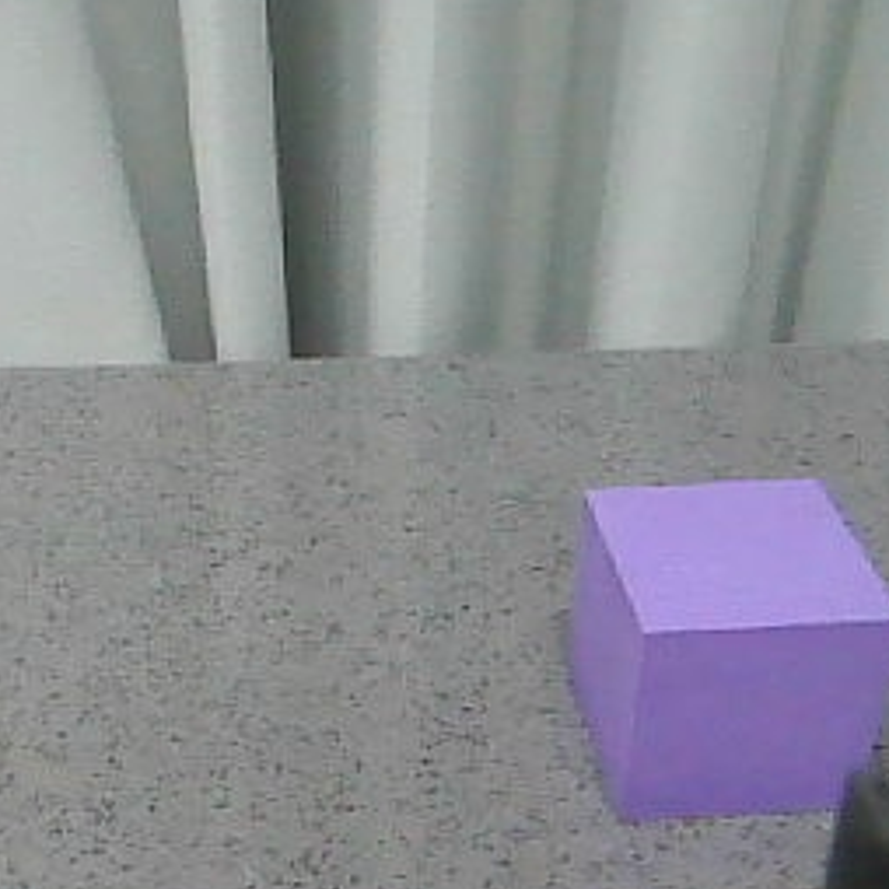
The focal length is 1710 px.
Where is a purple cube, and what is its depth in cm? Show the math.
Position in the image: (736, 624)
Opposite edges: (728, 485), (745, 810)
Span in pixels = sqrt((745 - 728)^2 + (810 - 485)^2) = 325 px
Physical span ≈ 8.1 cm
Distance = focal length * physical span / span in pixels = 1710 * 8.1 / 325 = 42.6 cm
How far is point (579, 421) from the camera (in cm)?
58.3
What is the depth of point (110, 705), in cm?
46.7
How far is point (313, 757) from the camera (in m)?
0.45
